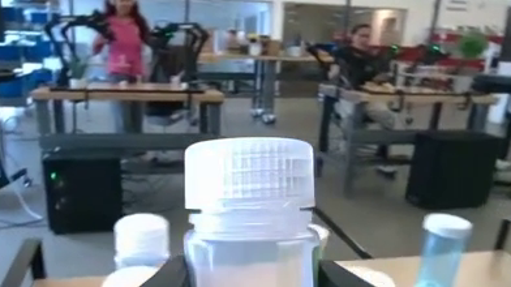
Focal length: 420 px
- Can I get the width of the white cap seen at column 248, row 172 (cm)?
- That'd be about 1.6 centimetres.
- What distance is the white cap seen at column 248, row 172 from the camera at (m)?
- About 0.097 metres.
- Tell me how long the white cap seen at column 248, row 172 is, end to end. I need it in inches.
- close to 1.2 inches
